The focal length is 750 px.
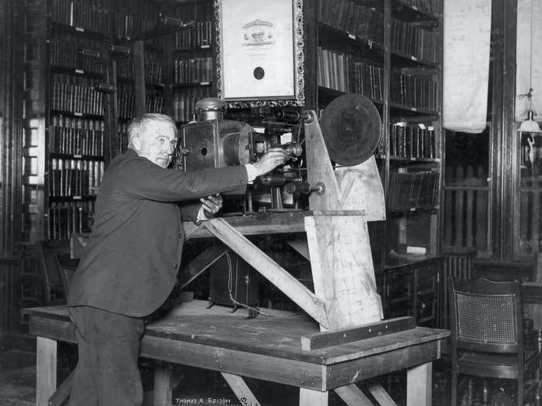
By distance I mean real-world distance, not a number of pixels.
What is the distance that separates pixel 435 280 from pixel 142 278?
3.92 metres

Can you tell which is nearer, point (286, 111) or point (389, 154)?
point (286, 111)

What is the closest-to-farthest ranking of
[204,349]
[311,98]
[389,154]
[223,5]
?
[204,349]
[223,5]
[311,98]
[389,154]

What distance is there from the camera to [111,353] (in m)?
2.50

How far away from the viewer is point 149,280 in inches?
99.6

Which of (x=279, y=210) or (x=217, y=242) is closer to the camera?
(x=279, y=210)

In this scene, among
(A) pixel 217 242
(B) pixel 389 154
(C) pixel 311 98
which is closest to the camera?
(A) pixel 217 242

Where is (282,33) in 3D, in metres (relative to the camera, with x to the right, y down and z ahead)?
(0.06, -0.89, 3.93)

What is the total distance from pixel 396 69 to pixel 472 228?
5.12 ft

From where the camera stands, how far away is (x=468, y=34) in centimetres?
615

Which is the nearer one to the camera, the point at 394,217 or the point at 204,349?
the point at 204,349

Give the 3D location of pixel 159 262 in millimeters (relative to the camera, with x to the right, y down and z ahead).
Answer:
(-380, 203, 2555)

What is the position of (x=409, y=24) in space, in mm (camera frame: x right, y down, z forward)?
(1142, -1478, 6211)

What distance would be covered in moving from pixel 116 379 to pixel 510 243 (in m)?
4.21

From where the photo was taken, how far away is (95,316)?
251cm

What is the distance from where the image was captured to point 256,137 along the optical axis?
2.51 meters

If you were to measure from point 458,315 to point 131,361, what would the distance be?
1.90m

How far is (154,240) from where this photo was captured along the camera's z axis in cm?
255

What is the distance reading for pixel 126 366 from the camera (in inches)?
99.2

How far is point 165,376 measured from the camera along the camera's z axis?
3.42 meters

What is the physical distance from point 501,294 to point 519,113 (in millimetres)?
2638

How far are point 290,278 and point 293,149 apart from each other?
1.41 ft

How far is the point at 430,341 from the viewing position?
2.50 m
